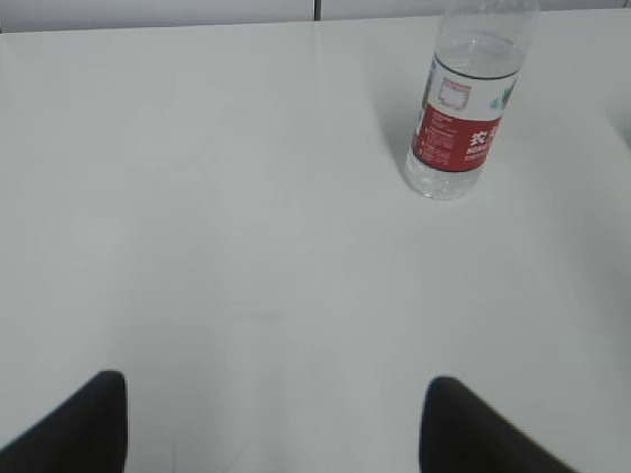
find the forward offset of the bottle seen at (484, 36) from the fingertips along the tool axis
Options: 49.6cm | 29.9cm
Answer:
29.9cm
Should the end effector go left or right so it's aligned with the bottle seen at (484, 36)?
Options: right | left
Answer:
right
